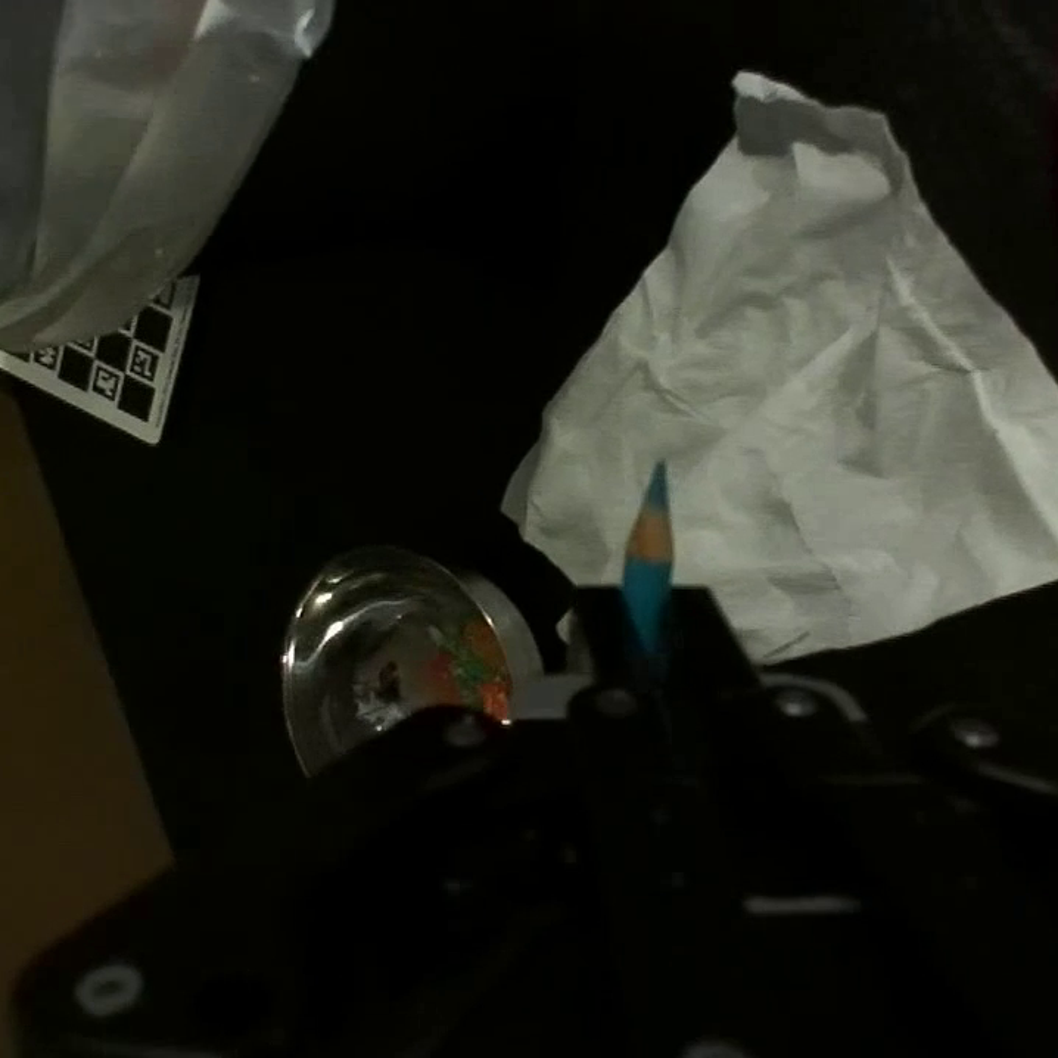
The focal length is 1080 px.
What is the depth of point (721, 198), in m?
0.370
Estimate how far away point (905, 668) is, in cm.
35.7
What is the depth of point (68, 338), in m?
0.287
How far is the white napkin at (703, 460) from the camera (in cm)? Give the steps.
Real span: about 18.0 cm
Edge pixels: (553, 559), (977, 282)
Span in the image = sqrt((977 - 553)^2 + (559 - 282)^2) = 506 px
Depth = focal length * real span / span in the image = 1080 * 18.0 / 506 = 38.4 cm
